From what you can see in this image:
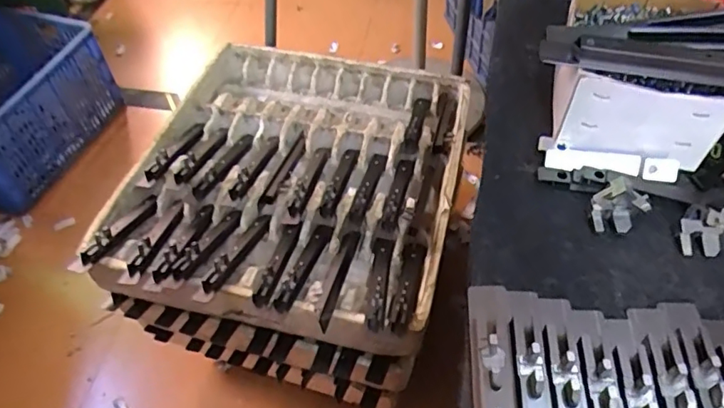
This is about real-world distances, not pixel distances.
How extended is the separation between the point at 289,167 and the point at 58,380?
79.1 centimetres

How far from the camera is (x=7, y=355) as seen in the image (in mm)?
1227

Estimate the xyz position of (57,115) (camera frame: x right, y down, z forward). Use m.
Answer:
(-0.853, -0.248, 1.524)

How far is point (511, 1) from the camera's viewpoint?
1.969 feet

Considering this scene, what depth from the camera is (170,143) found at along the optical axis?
37.06 inches

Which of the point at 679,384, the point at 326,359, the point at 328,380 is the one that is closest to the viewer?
the point at 679,384

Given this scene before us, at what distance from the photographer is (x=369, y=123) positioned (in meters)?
0.979

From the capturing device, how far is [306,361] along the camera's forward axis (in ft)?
2.790

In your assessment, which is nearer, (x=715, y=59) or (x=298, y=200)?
(x=715, y=59)

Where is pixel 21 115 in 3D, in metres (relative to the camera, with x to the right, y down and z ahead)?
(-0.911, -0.238, 1.459)

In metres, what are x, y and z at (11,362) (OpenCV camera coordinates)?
(-0.788, 0.357, 1.229)

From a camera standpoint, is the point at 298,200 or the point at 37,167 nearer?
the point at 298,200

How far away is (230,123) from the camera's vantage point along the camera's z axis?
977 millimetres

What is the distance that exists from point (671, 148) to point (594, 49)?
0.106 m

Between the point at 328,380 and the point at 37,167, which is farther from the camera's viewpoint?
the point at 37,167

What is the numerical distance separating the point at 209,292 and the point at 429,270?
0.293 m

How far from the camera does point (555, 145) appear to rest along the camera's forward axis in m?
0.456

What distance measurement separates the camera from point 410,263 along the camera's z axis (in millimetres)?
802

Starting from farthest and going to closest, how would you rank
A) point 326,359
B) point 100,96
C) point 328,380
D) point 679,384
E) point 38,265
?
point 100,96 > point 38,265 > point 328,380 > point 326,359 > point 679,384

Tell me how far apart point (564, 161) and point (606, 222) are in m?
0.065

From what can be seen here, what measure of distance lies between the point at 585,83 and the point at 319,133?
1.953 ft

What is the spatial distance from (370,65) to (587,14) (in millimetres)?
628

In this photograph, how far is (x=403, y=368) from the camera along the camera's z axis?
787 millimetres
